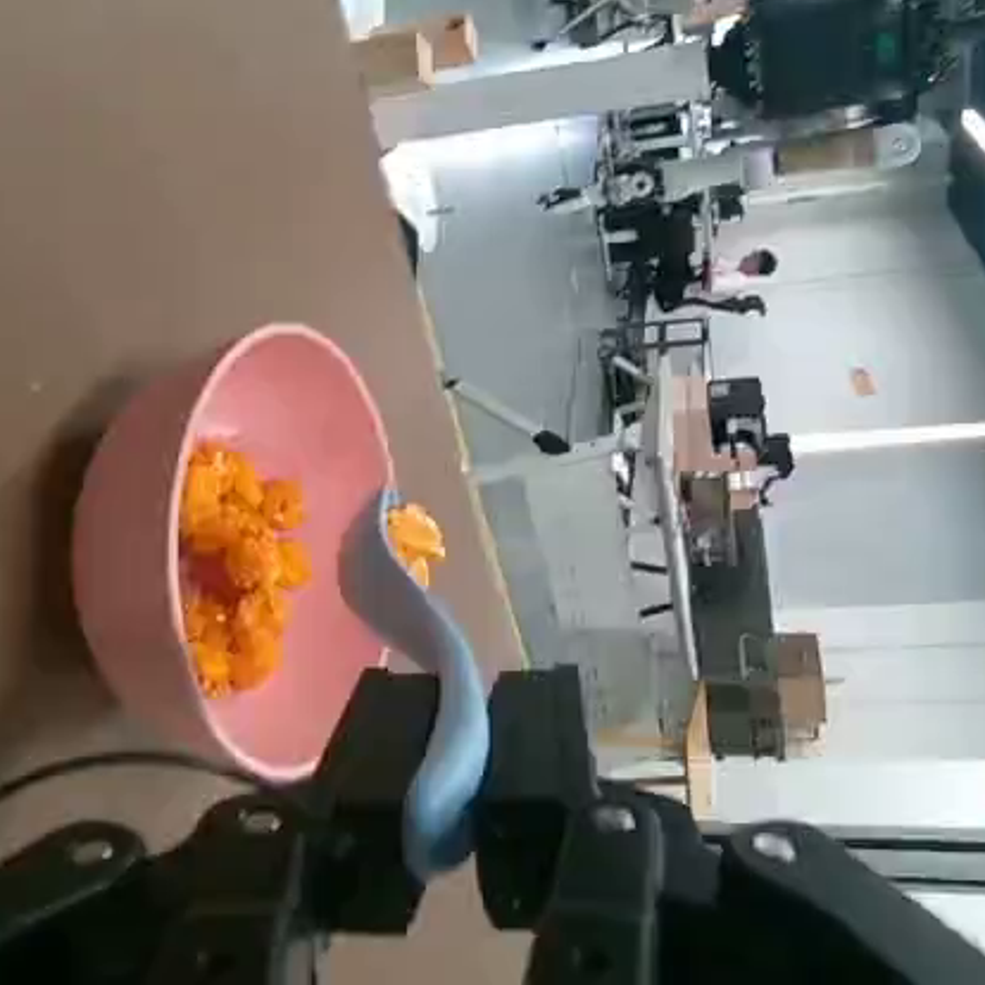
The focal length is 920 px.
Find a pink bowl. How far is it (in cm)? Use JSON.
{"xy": [279, 396], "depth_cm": 31.9}
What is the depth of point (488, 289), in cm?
382.8
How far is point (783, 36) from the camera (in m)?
1.842
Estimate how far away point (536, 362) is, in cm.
454.5
